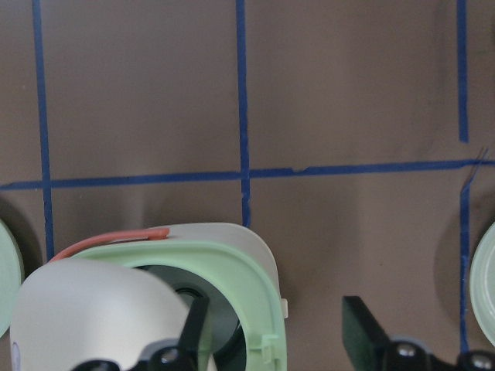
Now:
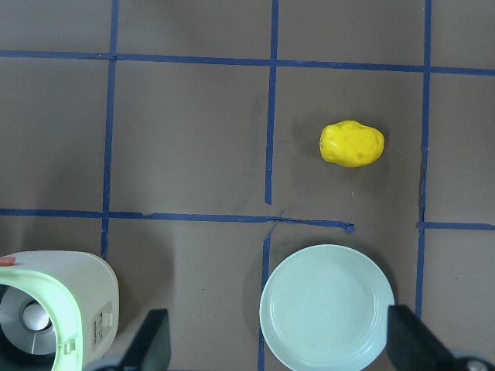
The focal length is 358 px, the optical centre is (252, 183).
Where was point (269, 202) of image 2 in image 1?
[466, 140]
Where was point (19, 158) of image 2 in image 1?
[130, 111]
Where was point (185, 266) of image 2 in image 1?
[354, 234]
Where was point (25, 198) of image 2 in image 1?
[142, 161]
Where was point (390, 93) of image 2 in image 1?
out of view
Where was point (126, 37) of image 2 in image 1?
out of view
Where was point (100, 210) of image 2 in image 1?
[238, 169]
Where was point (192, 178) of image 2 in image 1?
[357, 115]
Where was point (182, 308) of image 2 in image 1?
[354, 289]
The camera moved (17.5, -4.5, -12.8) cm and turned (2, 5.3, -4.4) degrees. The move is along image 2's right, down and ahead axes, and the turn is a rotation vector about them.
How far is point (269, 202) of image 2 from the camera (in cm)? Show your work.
In image 1: (466, 140)
Lens distortion: small
Without the rotation = (466, 140) rotated by (-2, -5.3, 4.4) degrees = (425, 169)
Shift in x = 425 - 269 = 156 px
Pixels from centre = 425 - 252 = 173 px
Depth = (focal length · move right - pixels from centre · move ahead) / shift = (358 · 17.5 - 173 · (-12.8)) / 156 = (6265 - (-2214.4)) / 156 = 8479.4 / 156 = 54.4 cm
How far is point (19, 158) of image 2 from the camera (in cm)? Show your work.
In image 1: (130, 111)
Lens distortion: small
Without the rotation = (130, 111) rotated by (-2, -5.3, 4.4) degrees = (98, 111)
Shift in x = 98 - 19 = 79 px
Pixels from centre = 98 - 252 = -154 px
Depth = (focal length · move right - pixels from centre · move ahead) / shift = (358 · 17.5 - (-154) · (-12.8)) / 79 = (6265 - 1971.2) / 79 = 4293.8 / 79 = 54.4 cm
